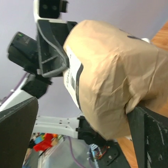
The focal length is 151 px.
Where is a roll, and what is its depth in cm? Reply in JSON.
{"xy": [115, 73], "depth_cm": 11.8}
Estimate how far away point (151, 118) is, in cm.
9.1
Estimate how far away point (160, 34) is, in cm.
71.2
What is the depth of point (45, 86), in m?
0.389
